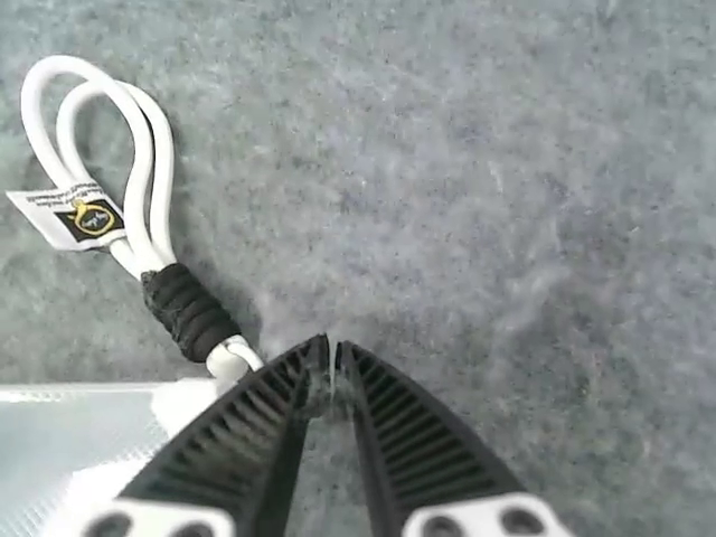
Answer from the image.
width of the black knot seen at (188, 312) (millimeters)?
Maybe 16 mm.
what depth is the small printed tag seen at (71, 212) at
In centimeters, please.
Estimated at 16.7 cm.
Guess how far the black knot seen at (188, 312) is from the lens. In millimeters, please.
150 mm, roughly.
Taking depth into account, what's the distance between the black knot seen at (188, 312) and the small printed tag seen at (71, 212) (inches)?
2.3 in
